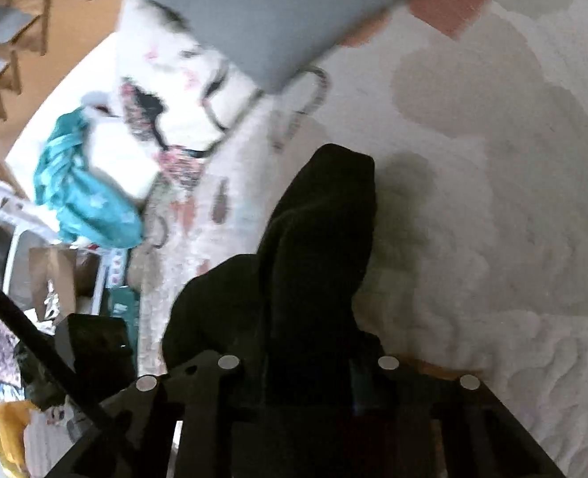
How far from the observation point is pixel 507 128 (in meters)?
0.102

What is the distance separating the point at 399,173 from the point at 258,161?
0.215m

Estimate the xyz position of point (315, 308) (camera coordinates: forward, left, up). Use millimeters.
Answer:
(106, -9, -28)

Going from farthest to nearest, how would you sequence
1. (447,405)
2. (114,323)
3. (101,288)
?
(101,288)
(114,323)
(447,405)

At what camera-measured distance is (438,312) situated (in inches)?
4.69

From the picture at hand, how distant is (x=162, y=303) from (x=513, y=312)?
2.083 feet

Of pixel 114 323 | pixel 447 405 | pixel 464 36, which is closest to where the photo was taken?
pixel 447 405

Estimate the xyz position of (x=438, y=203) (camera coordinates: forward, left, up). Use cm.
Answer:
(13.2, -7.8, 1.9)

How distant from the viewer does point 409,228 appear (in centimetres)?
14.4

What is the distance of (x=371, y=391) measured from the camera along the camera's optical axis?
0.071 meters

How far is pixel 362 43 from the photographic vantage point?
20.7 centimetres

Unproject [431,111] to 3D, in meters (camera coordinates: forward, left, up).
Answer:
(0.143, -0.086, 0.081)

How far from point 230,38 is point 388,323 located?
1.160 ft

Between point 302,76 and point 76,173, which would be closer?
point 302,76

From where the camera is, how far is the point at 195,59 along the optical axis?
12.55 inches

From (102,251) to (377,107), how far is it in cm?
108.5

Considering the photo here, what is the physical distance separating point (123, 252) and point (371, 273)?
2.627 feet

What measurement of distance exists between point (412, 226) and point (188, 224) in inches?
18.76

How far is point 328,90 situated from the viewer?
0.771 feet

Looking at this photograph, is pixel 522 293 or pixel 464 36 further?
pixel 464 36

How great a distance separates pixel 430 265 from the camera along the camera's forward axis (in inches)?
5.07

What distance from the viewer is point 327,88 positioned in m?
0.238

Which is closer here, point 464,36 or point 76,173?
point 464,36
